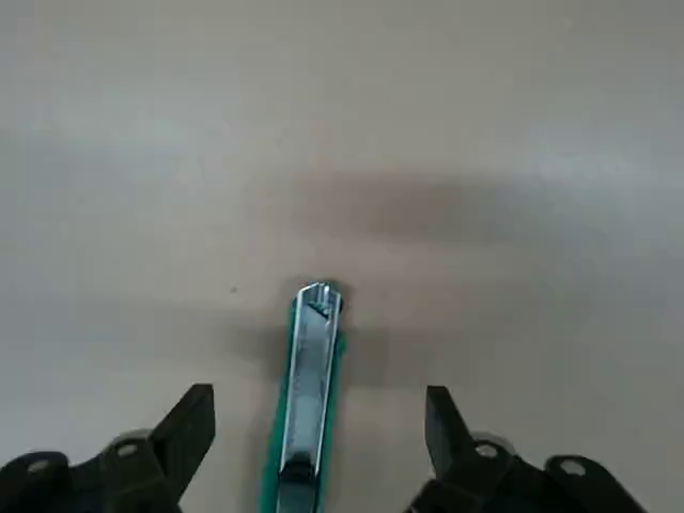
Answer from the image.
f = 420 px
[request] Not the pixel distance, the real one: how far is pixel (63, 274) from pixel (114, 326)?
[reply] 3.7 centimetres
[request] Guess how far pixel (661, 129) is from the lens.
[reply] 20.6 centimetres
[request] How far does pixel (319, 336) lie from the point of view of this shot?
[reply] 20.9 centimetres
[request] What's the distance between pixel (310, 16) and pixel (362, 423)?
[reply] 21.1 centimetres
